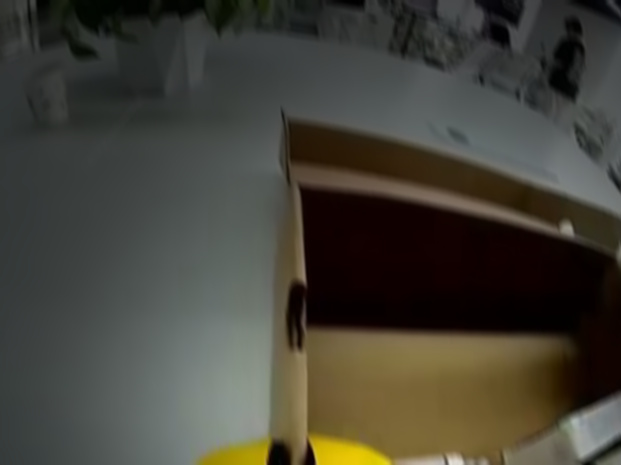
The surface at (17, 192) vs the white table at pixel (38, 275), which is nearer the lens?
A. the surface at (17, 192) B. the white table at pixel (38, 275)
B.
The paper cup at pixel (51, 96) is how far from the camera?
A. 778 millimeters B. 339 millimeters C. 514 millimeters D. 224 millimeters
B.
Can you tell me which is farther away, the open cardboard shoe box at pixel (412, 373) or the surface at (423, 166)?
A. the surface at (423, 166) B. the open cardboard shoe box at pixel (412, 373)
A.
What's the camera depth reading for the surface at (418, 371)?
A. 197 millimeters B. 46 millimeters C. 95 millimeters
A.
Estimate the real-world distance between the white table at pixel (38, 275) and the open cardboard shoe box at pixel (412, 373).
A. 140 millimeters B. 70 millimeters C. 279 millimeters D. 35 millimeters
C.
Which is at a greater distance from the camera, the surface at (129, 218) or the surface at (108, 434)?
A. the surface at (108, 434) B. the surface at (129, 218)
B.
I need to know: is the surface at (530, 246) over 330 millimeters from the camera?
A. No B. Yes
A.
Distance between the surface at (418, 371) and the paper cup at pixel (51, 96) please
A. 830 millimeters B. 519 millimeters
B.
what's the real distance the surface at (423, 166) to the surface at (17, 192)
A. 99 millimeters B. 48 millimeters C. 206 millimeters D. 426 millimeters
D.
